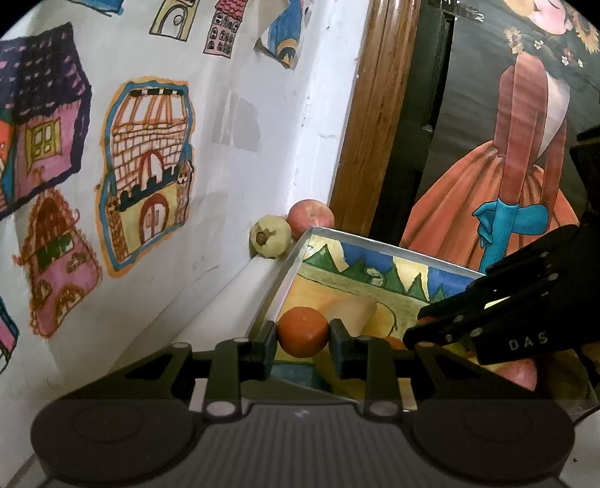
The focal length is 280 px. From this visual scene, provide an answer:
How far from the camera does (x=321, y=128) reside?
0.404 meters

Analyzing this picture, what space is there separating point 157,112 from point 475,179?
0.675m

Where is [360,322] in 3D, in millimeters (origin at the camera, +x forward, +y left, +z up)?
(232, -50, -53)

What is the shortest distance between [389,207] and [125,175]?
2.018 ft

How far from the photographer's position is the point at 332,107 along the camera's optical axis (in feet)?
1.267

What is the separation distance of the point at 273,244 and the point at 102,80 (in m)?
0.262

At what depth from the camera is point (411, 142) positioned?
1.853ft

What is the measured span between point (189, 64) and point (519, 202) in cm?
75.9

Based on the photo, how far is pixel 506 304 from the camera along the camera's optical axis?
0.367 feet

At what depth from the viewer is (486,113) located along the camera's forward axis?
483 millimetres

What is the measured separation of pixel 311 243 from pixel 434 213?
1.356ft

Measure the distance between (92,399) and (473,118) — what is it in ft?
2.421

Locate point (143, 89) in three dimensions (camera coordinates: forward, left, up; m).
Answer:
(0.105, 0.081, 0.087)

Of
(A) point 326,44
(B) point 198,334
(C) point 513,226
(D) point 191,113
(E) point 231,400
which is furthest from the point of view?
(C) point 513,226

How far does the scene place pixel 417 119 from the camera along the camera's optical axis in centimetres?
53.7

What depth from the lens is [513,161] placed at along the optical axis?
0.511 meters

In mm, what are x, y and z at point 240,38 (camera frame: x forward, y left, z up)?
(161, 48, 172)

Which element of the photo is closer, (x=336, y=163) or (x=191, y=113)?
(x=191, y=113)

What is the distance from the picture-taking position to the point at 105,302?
0.393ft

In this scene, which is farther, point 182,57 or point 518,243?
point 518,243

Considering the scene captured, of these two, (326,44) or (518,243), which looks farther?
(518,243)

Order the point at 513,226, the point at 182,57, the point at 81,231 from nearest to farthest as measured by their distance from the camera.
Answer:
1. the point at 81,231
2. the point at 182,57
3. the point at 513,226

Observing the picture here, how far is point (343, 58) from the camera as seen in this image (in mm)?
347
